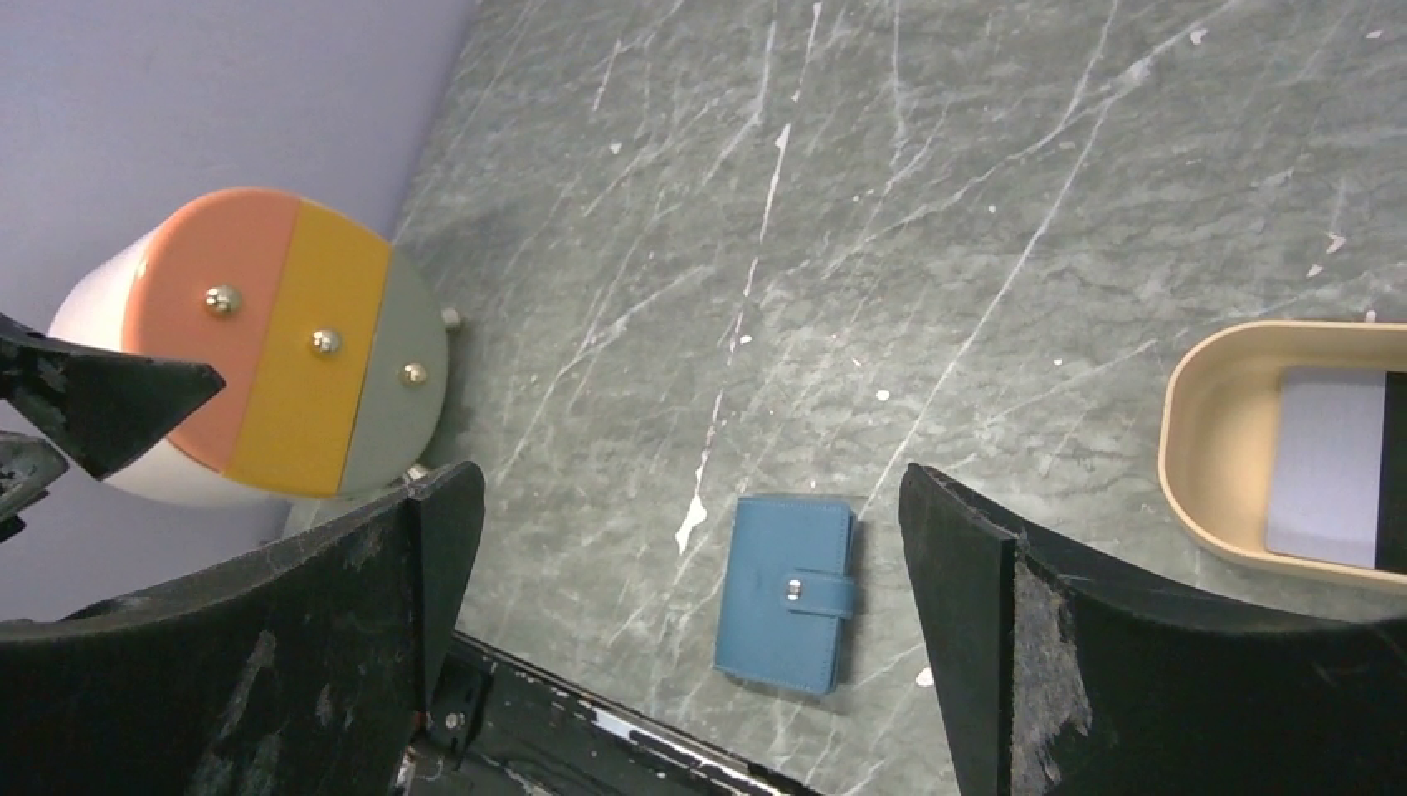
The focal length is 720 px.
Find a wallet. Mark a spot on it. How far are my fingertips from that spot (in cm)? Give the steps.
Where the fingertips would meet: at (688, 485), depth ≈ 14.9 cm
Wallet: at (788, 587), depth ≈ 40.8 cm
Forward = object depth - fingertip depth = 40.8 - 14.9 = 25.9 cm
Right of the fingertips ≈ 4.7 cm
Down from the fingertips ≈ 9.1 cm
Total distance = √(forward² + right² + down²) = √(25.9² + 4.7² + 9.1²) = 27.9 cm
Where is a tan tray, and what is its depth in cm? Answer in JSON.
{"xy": [1223, 385], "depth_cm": 32.8}
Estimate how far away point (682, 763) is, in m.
0.43
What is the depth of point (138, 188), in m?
0.65
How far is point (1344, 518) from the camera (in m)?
0.30
